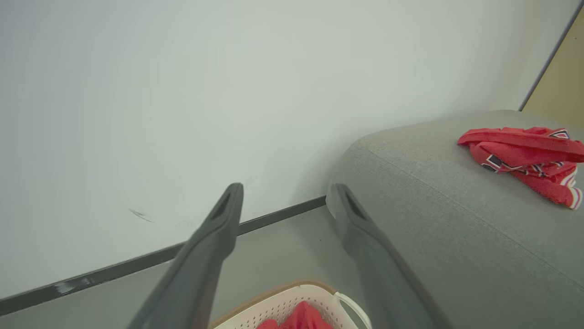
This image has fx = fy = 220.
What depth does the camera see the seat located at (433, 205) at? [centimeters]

40.2

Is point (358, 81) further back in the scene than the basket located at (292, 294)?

yes

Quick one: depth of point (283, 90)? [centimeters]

50.5

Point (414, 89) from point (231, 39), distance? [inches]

24.3

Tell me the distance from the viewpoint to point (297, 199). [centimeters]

74.6

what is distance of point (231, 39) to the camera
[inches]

15.7

